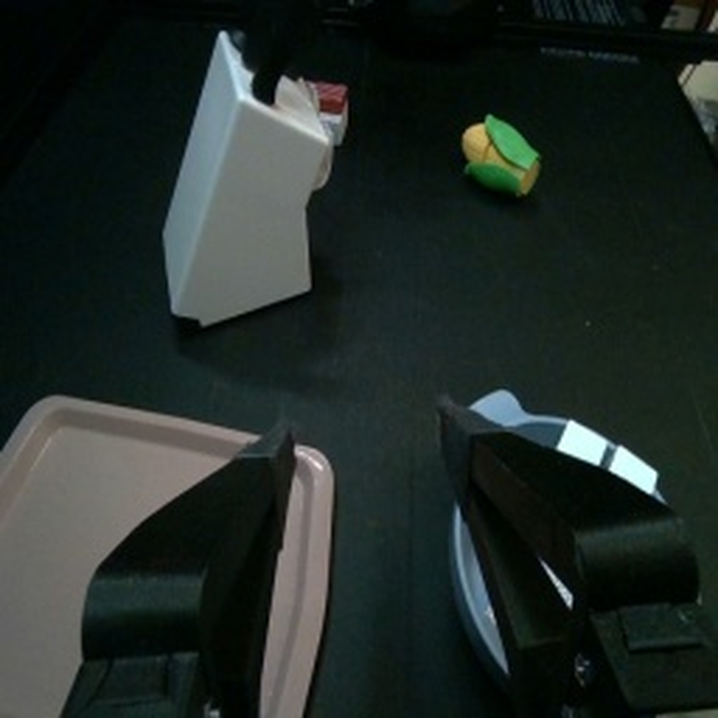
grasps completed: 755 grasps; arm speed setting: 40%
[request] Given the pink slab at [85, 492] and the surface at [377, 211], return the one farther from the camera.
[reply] The surface at [377, 211].
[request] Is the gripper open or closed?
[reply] The gripper is open, with a wide gap between its fingers.
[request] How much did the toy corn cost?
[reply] Can't tell from the photo.
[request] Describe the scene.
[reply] A black gripper's two fingers reach over a dark surface. A pinkish tray lies at the lower left and a blue-grey dish is partly hidden at the lower right. Farther back are a white angled block and a yellow toy corn with green leaves.
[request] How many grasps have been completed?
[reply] 755 grasps
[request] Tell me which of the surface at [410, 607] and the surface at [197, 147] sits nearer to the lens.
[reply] The surface at [410, 607].
